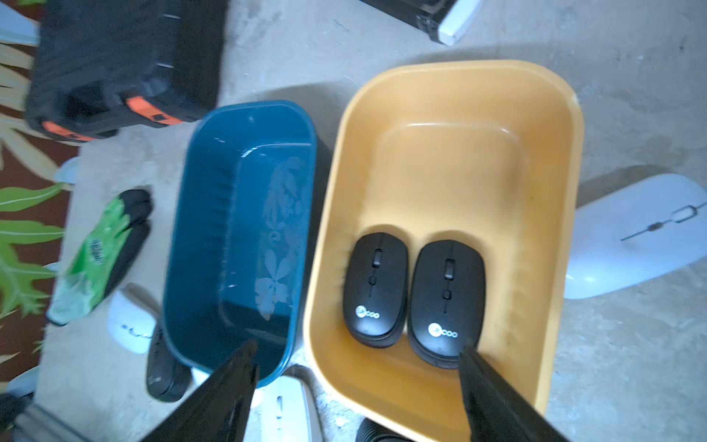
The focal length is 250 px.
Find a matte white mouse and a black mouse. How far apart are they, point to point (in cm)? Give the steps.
Matte white mouse: at (288, 411), depth ≈ 24.4 cm
Black mouse: at (376, 272), depth ≈ 22.2 cm
Gap across the image ≈ 15.7 cm
Depth gap = 24.4 − 22.2 = 2.2 cm
Straight-line distance = √(gap across the image² + depth gap²) = √(15.7² + 2.2²) = 15.9 cm
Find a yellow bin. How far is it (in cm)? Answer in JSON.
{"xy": [457, 154], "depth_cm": 23.1}
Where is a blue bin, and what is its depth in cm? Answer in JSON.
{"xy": [241, 224], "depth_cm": 31.4}
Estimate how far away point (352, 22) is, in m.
0.295
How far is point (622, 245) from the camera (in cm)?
17.1
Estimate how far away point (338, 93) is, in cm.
29.0
